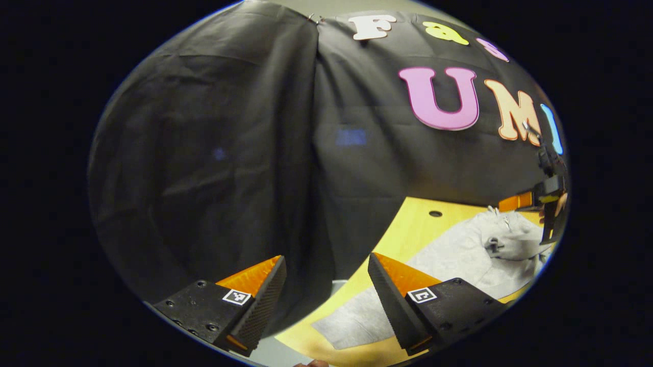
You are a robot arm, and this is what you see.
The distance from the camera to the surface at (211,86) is 9.4 in.
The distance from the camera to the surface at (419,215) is 20.3 in.
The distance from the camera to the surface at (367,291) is 9.3 in.
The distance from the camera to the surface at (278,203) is 18.2 in.
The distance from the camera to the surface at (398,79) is 19.6 in.
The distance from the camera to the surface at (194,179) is 10.1 in.
